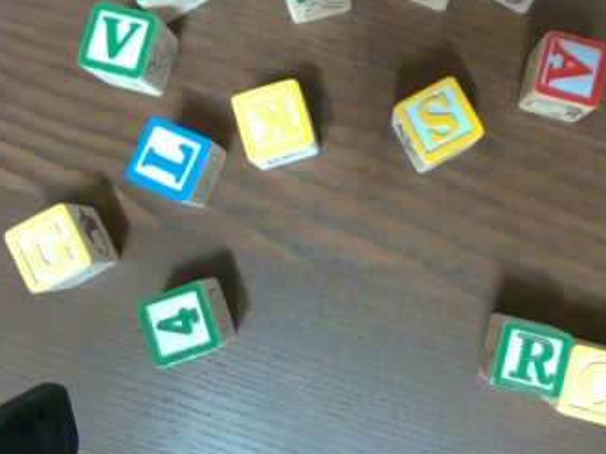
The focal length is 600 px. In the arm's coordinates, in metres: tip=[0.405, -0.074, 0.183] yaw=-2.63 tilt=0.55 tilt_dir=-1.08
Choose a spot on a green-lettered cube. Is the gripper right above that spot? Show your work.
Green-lettered cube: pixel (188, 326)
Where the gripper would land: (354, 315)
Gap right in the image ≈ -0.071 m
Gap up in the image ≈ -0.002 m
Image right, in the arm's axes = (cos(yaw), sin(yaw)) = (cos(-2.63), sin(-2.63)) = (-0.872, -0.490)
Image up, in the arm's axes = (-sin(yaw), cos(yaw)) = (0.490, -0.872)
Move = gap right · image right + gap up · image up = -0.071 · (-0.872, -0.490) + (-0.002) · (0.490, -0.872) = (0.061, 0.037) m
Target = tip + move = (0.405, -0.074) + (0.061, 0.037) = (0.466, -0.037) m
Length of the move = √(0.061² + 0.037²) = 0.071 m
Lined up (within 0.02 m)? 0.071 ≥ 0.02, so no
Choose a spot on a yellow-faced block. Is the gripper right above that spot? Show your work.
Yellow-faced block: pixel (601, 383)
Where the gripper would land: (354, 315)
Gap right in the image ≈ 0.104 m
Gap up in the image ≈ -0.024 m
Image right, in the arm's axes = (cos(yaw), sin(yaw)) = (cos(-2.63), sin(-2.63)) = (-0.872, -0.490)
Image up, in the arm's axes = (-sin(yaw), cos(yaw)) = (0.490, -0.872)
Move = gap right · image right + gap up · image up = 0.104 · (-0.872, -0.490) + (-0.024) · (0.490, -0.872) = (-0.102, -0.030) m
Target = tip + move = (0.405, -0.074) + (-0.102, -0.030) = (0.303, -0.104) m
Length of the move = √((-0.102)² + (-0.030)²) = 0.106 m
Lined up (within 0.02 m)? 0.106 ≥ 0.02, so no
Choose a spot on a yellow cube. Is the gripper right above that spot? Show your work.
Yellow cube: pixel (61, 245)
Where the gripper would land: (354, 315)
Gap right in the image ≈ -0.127 m
Gap up in the image ≈ 0.031 m
Image right, in the arm's axes = (cos(yaw), sin(yaw)) = (cos(-2.63), sin(-2.63)) = (-0.872, -0.490)
Image up, in the arm's axes = (-sin(yaw), cos(yaw)) = (0.490, -0.872)
Move = gap right · image right + gap up · image up = -0.127 · (-0.872, -0.490) + 0.031 · (0.490, -0.872) = (0.126, 0.035) m
Target = tip + move = (0.405, -0.074) + (0.126, 0.035) = (0.531, -0.039) m
Length of the move = √(0.126² + 0.035²) = 0.131 m
Lined up (within 0.02 m)? 0.131 ≥ 0.02, so no
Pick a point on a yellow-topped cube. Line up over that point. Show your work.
Yellow-topped cube: pixel (270, 109)
Where the gripper would land: (354, 315)
Gap right in the image ≈ -0.037 m
Gap up in the image ≈ 0.091 m
Image right, in the arm's axes = (cos(yaw), sin(yaw)) = (cos(-2.63), sin(-2.63)) = (-0.872, -0.490)
Image up, in the arm's axes = (-sin(yaw), cos(yaw)) = (0.490, -0.872)
Move = gap right · image right + gap up · image up = -0.037 · (-0.872, -0.490) + 0.091 · (0.490, -0.872) = (0.077, -0.061) m
Target = tip + move = (0.405, -0.074) + (0.077, -0.061) = (0.482, -0.135) m
Length of the move = √(0.077² + (-0.061)²) = 0.098 m
Lined up before the move (within 0.02 m)? 0.098 ≥ 0.02, so no
